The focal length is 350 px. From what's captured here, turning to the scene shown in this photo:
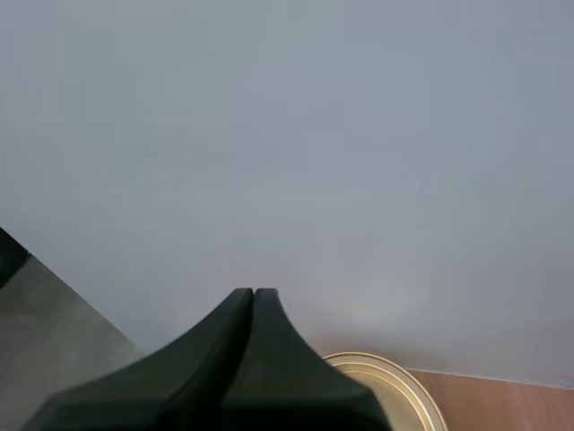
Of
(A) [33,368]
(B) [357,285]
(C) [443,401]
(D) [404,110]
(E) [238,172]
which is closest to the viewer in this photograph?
(D) [404,110]

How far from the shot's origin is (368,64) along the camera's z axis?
0.193 m

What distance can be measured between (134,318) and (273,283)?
26.3cm

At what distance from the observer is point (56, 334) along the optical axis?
60.82 inches

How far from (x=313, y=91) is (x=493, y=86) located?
0.330 feet

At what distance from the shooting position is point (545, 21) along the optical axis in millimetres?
168

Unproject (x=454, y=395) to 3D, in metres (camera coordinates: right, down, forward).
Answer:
(0.194, 0.218, 0.416)

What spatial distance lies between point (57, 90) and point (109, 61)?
0.055m

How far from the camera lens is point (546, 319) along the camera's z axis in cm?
31.3

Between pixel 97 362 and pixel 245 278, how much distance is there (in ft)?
4.611

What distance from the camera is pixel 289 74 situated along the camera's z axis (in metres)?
0.205

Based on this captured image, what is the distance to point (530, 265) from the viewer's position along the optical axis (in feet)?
0.890

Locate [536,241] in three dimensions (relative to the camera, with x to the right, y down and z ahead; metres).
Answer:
(0.180, 0.020, 0.255)

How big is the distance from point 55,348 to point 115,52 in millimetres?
1707

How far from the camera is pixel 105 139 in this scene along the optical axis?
267mm

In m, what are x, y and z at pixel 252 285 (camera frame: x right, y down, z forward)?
(-0.043, 0.075, 0.370)

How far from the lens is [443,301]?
12.81 inches

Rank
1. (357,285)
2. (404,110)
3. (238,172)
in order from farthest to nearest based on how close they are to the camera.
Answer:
(357,285)
(238,172)
(404,110)

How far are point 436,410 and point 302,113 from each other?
317 mm

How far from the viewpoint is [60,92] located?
0.803 feet

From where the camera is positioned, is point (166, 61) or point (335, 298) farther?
point (335, 298)

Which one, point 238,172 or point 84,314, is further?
point 84,314

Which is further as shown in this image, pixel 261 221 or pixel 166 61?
pixel 261 221
